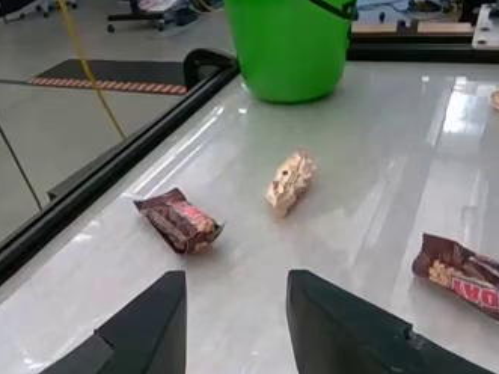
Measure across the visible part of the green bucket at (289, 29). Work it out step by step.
True span ≈ 12.8 cm
Edge pixels: (236, 47), (355, 7)
Span in pixels = √((355 - 236)² + (47 - 7)²) = 126 px
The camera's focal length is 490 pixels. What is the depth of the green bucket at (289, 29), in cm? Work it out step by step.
Depth = focal length · true span / span in pixels = 490 · 12.8 / 126 = 49.8 cm
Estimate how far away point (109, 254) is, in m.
0.386
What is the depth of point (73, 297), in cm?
35.0
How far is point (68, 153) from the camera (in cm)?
244.0
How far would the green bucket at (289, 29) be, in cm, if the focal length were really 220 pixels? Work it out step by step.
Depth = focal length · true span / span in pixels = 220 · 12.8 / 126 = 22.3 cm
